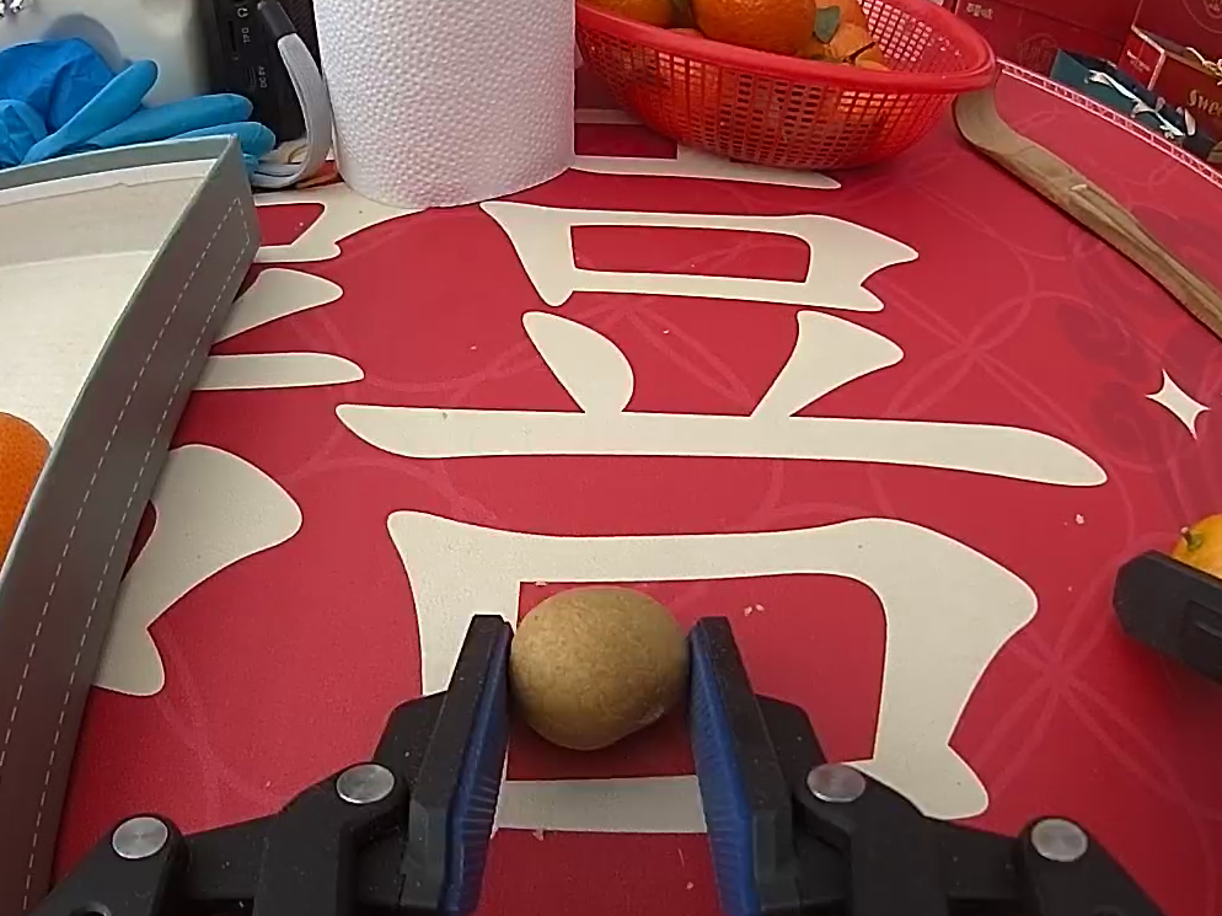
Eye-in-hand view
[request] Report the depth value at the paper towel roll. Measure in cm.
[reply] 16.8 cm
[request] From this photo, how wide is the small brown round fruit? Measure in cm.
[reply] 2.7 cm
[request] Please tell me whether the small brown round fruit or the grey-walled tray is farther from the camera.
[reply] The grey-walled tray
